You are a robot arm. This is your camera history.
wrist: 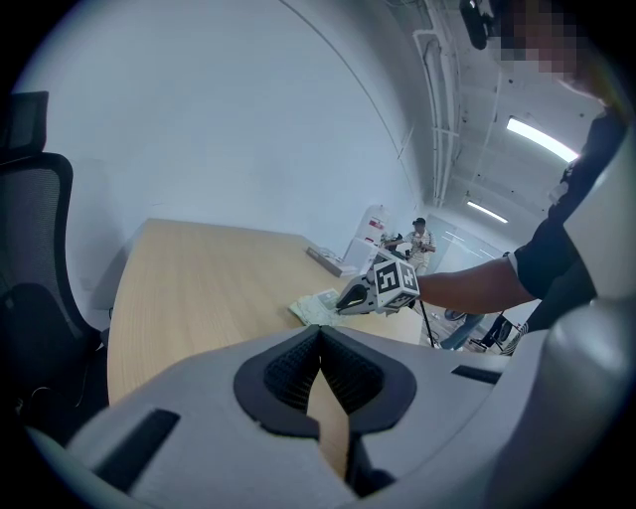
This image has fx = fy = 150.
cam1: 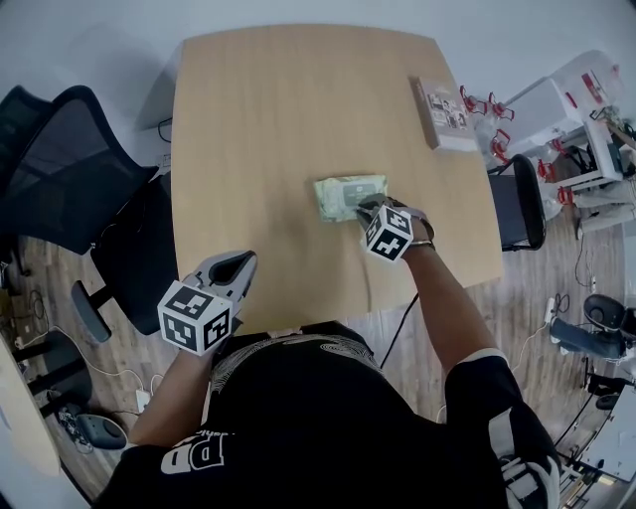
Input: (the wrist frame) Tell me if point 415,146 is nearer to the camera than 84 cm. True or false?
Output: false
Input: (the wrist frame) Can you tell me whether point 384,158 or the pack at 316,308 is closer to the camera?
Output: It looks like the pack at 316,308 is nearer.
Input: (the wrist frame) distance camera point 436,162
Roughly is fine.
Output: 219 cm.
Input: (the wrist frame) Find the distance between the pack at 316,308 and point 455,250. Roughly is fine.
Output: It comes to 522 cm.
